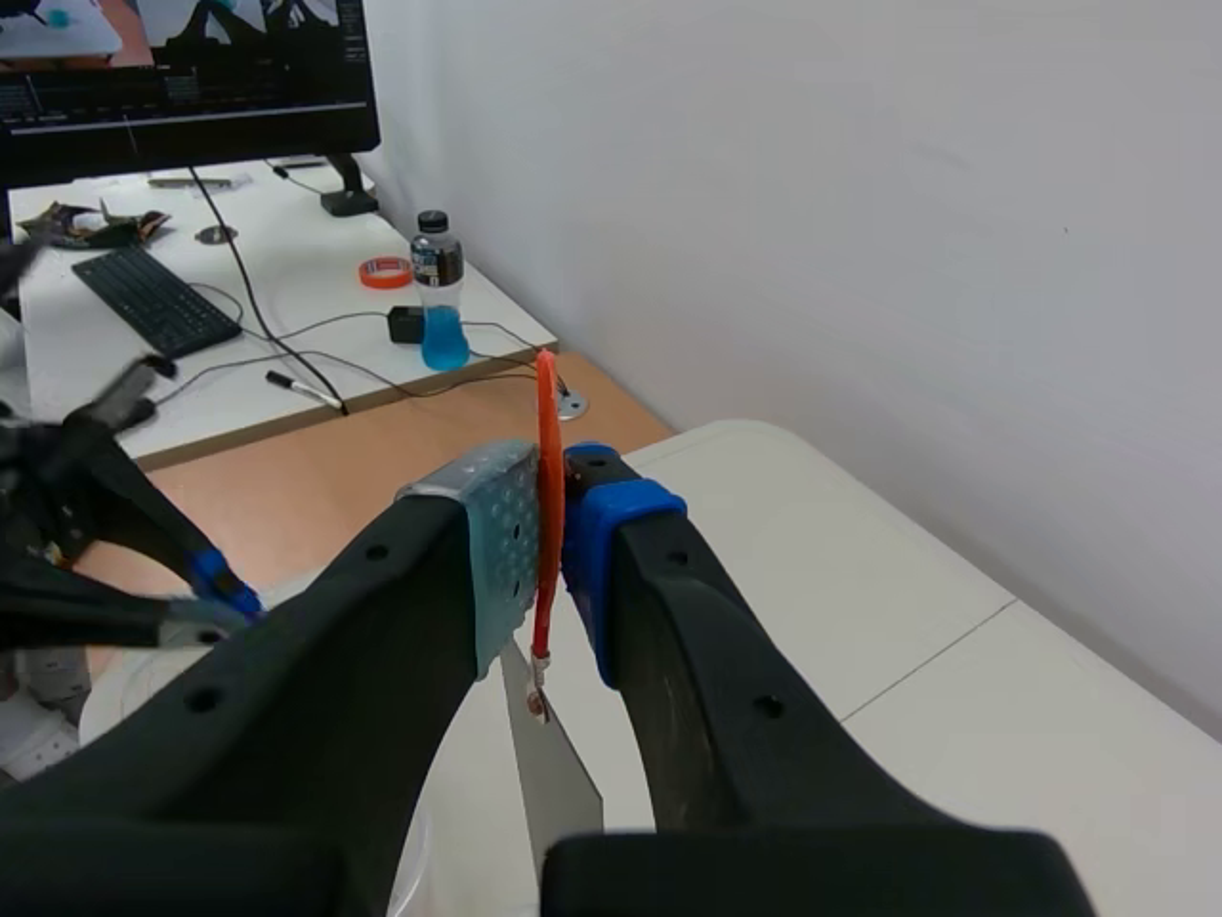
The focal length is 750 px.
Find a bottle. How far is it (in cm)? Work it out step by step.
Position in the image: (434, 249)
Edges: (432, 210), (450, 369)
Size in the image = sqrt((450 - 432)**2 + (369 - 210)**2) = 160 px
True size ~ 22.7 cm
Distance = focal length * true size / size in the image = 750 * 22.7 / 160 = 106.4 cm
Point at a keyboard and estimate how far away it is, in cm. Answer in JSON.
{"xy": [146, 295], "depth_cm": 117.6}
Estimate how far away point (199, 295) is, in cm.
117.7
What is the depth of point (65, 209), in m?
1.369
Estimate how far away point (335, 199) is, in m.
1.516
